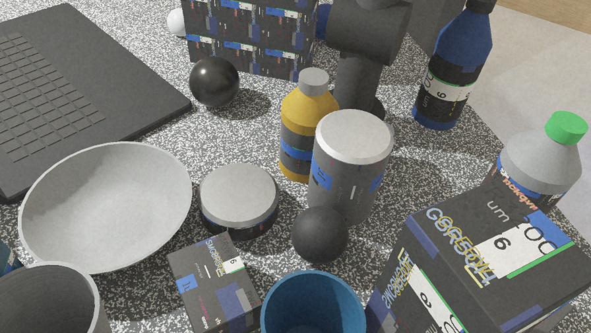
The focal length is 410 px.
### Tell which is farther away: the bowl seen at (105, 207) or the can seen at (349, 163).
The bowl.

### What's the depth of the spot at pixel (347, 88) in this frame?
48 cm.

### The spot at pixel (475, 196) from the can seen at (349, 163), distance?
14 cm.

